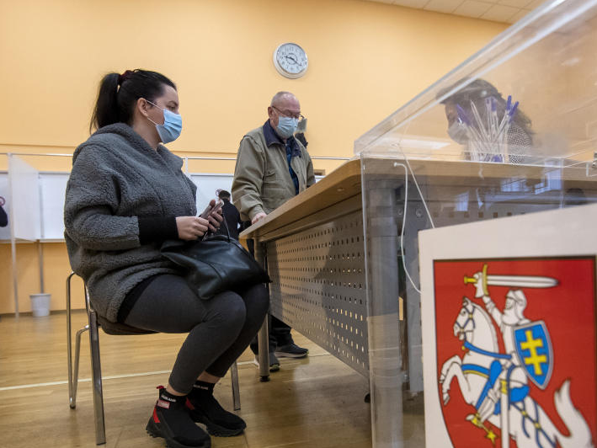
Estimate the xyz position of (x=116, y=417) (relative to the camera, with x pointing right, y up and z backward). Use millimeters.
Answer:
(-579, -615, -1220)

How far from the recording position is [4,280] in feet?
12.8

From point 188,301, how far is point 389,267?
63cm

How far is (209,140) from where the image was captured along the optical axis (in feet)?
14.5

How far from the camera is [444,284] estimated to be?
0.34 meters

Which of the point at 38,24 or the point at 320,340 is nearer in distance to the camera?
the point at 320,340

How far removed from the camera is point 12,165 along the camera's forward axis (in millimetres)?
3553

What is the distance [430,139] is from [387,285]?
0.17 meters

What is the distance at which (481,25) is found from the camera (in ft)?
18.8

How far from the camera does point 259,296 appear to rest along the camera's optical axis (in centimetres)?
112

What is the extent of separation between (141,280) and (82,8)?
174 inches

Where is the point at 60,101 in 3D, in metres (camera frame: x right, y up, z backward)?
(-2.44, 1.25, -4.05)

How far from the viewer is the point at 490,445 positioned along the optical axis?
30cm

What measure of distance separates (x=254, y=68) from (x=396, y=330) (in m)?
4.66

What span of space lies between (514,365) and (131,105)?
119 centimetres

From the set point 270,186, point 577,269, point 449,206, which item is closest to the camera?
point 577,269

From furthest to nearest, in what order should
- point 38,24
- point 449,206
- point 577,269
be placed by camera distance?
point 38,24 > point 449,206 > point 577,269

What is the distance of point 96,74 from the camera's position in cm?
416

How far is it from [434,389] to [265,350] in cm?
127

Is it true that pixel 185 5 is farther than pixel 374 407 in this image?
Yes

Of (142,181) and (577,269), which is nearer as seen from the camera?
(577,269)

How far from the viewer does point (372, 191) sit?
0.46 meters

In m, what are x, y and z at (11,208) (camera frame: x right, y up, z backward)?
(-2.61, 0.14, -3.53)
